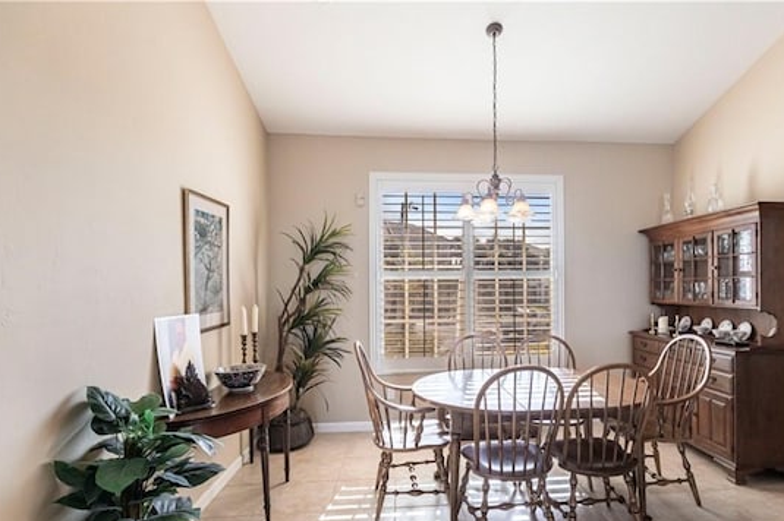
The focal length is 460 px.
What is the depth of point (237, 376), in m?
2.688
